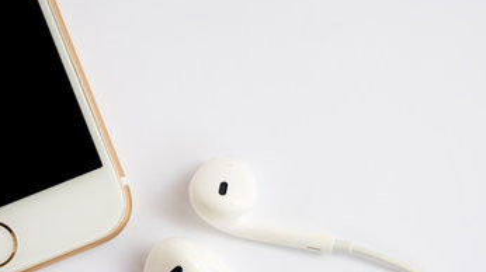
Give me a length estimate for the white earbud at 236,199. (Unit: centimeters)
3.6

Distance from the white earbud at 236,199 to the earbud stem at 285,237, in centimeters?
1.6

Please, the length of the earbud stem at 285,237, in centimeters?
2.6

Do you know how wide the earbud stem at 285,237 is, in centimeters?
0.4

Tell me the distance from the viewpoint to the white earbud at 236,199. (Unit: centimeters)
17.8

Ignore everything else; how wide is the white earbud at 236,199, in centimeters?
1.5

